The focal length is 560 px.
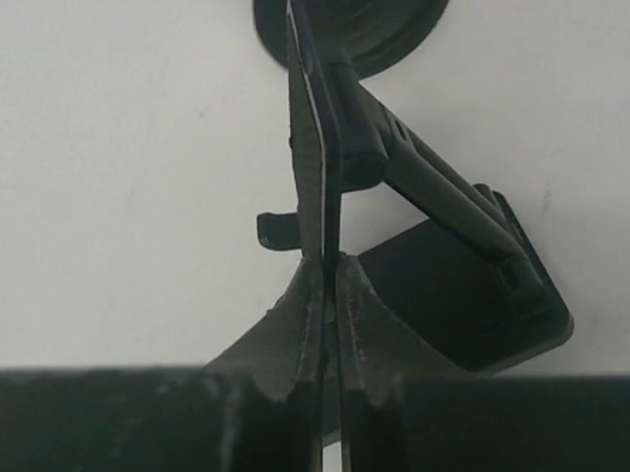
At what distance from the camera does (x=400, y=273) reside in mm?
233

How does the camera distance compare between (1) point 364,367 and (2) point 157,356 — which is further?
(2) point 157,356

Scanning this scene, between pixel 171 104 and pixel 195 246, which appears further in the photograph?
pixel 171 104

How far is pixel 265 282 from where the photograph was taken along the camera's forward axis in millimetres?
272

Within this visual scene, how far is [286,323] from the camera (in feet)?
0.326

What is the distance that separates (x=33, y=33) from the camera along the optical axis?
0.417 m

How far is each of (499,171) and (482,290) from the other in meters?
0.054

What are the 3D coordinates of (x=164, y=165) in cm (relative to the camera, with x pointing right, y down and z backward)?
(-8.7, -4.1, -32.2)

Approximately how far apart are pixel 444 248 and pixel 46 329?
23.9 cm

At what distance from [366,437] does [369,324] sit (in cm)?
5.0

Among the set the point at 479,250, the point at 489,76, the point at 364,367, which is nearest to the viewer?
the point at 364,367

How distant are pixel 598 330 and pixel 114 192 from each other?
0.267 metres

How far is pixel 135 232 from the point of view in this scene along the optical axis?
31.8 centimetres

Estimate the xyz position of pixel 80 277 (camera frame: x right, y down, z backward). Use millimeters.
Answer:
(-136, 24, -328)

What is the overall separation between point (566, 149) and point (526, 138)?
0.017 metres

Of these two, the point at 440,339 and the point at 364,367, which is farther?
the point at 440,339

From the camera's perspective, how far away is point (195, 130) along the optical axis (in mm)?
318

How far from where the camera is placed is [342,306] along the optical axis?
0.354ft

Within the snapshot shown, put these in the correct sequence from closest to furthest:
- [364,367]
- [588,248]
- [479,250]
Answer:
[364,367] → [479,250] → [588,248]

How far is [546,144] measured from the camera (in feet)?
0.744

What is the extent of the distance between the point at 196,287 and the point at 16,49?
0.271 m

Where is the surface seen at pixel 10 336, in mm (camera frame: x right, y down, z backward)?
(-183, 60, -343)

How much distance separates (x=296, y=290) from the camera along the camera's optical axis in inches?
4.65
